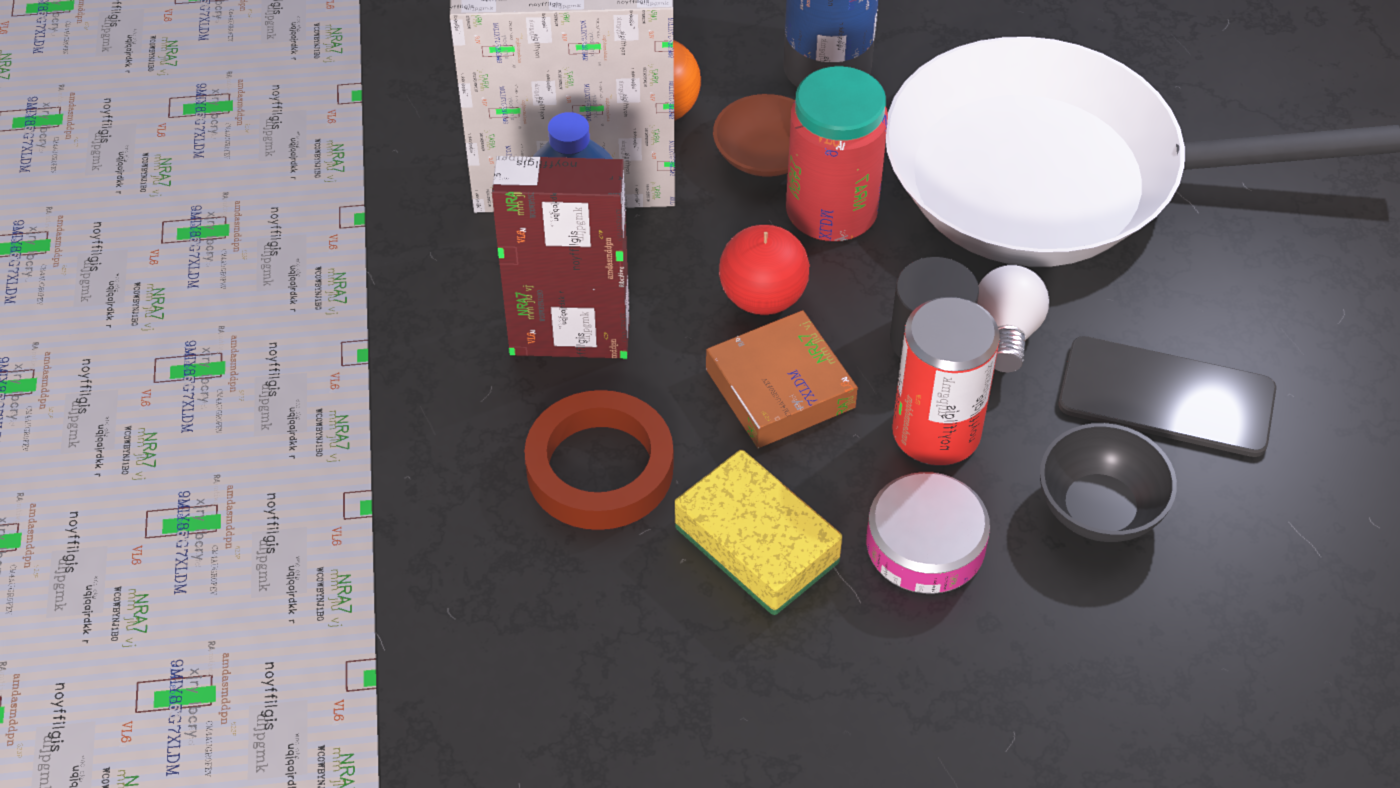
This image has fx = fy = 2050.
[INFO] the jar @ (836, 153) depth from viewpoint: 156 cm
[INFO] sensor-to-can @ (944, 380) distance: 143 cm
[INFO] the pan @ (1060, 149) z-depth: 170 cm
[INFO] camera depth of pixel (15, 191): 280 cm
